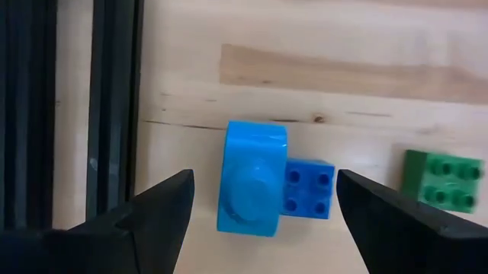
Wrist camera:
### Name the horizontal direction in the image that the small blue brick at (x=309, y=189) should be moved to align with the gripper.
Left

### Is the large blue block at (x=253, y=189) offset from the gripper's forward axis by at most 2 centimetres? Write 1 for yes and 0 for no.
1

